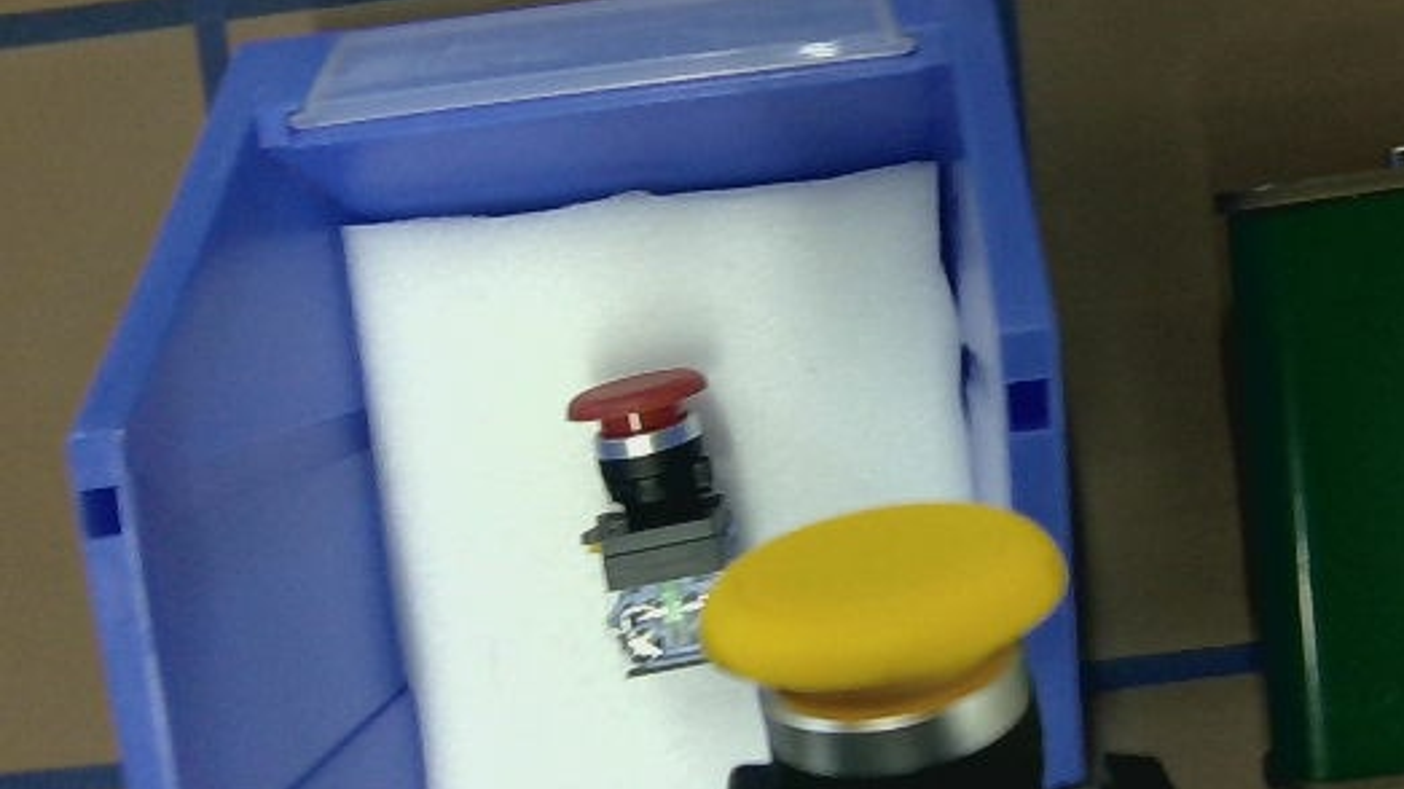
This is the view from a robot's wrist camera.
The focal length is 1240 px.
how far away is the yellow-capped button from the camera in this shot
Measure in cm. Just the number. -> 13.7
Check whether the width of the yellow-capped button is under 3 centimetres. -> nope
